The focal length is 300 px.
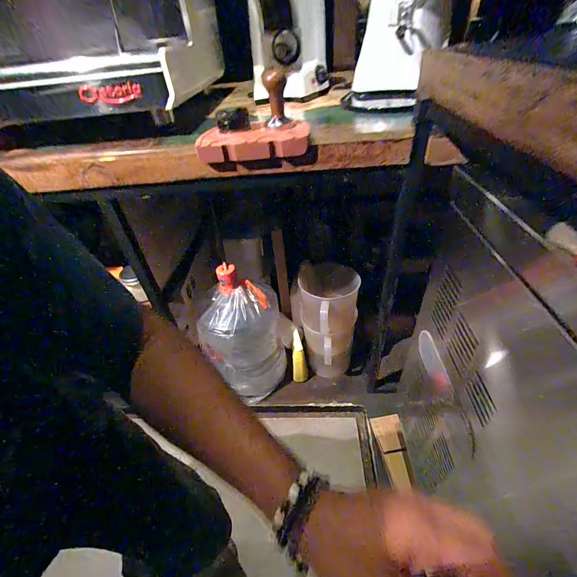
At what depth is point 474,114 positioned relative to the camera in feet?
1.605

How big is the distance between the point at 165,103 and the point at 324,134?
293 millimetres

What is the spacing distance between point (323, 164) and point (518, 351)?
0.788 meters

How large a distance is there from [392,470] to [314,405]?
301mm

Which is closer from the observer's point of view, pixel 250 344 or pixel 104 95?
pixel 104 95

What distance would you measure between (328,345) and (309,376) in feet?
0.700

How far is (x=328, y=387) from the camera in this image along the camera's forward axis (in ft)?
3.522

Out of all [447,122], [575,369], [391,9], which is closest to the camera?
[447,122]

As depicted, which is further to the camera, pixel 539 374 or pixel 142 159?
pixel 539 374

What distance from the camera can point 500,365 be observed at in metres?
0.883

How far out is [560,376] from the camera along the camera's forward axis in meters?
0.800

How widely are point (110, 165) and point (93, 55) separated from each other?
165 mm

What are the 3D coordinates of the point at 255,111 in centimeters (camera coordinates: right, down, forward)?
(-8.0, -43.5, 72.7)

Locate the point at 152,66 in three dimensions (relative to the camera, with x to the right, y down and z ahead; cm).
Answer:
(-21.1, -34.5, 45.9)

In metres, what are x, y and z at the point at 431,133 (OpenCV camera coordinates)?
(0.244, -0.263, 0.506)

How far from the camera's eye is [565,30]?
1.344ft

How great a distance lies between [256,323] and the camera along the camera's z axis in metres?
0.870

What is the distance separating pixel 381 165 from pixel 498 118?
0.658 feet

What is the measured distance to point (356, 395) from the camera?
3.416ft

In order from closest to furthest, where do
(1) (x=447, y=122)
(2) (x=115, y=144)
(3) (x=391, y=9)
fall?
(1) (x=447, y=122), (2) (x=115, y=144), (3) (x=391, y=9)

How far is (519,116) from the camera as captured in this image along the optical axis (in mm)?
501

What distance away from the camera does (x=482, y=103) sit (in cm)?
48.4
